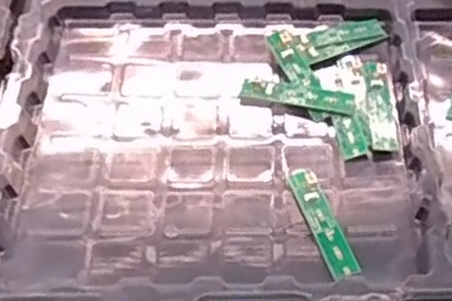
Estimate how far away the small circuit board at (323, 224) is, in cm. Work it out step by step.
Edges: (295, 169), (348, 277)
Real size ≈ 7.6 cm
Size in pixels = √((348 − 295)² + (277 − 169)²) = 120 px
Focal length ≈ 690 px
Depth = focal length × real size ÷ size in pixels = 690 × 7.6 ÷ 120 = 43.7 cm
